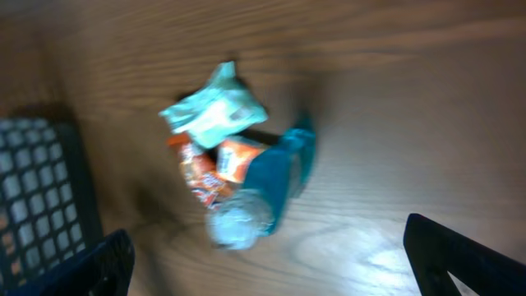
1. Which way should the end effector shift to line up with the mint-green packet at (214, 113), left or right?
left
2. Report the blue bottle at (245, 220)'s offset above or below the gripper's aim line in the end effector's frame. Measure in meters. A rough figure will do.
For the arm to point straight at the blue bottle at (245, 220), its up/down shift in the gripper's frame is 0.04 meters down.
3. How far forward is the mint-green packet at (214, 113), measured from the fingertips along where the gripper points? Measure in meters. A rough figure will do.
Something like 0.23 meters.
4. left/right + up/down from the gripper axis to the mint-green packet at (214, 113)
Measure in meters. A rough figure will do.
Move the gripper 0.05 meters left and 0.02 meters down.
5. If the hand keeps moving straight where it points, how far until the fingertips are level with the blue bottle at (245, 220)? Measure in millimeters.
58 millimeters along the approach axis.
